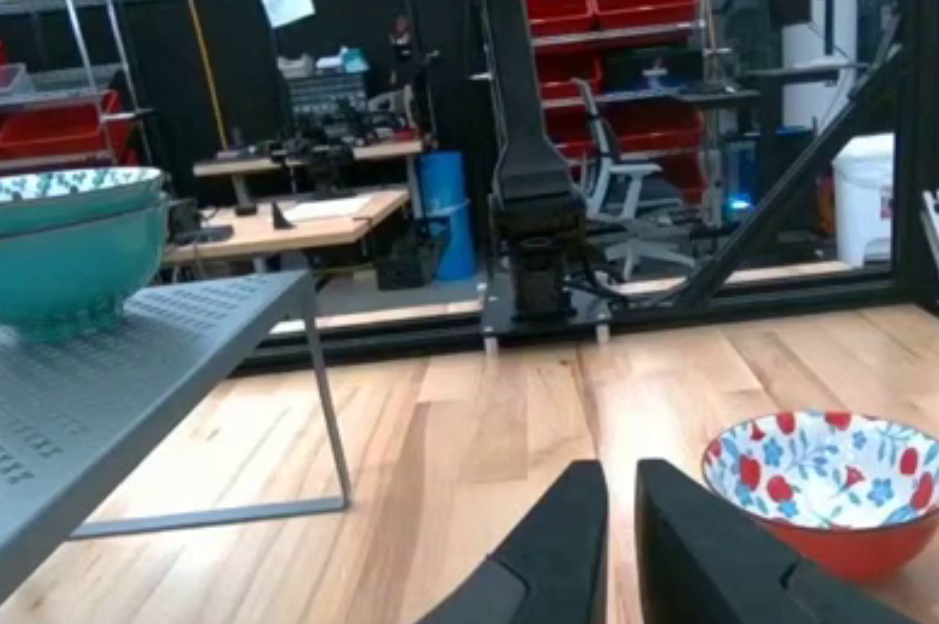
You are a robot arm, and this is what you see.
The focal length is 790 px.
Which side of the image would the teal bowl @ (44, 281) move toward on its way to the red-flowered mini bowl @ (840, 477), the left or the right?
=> right
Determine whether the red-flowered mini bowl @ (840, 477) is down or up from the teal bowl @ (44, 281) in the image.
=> down
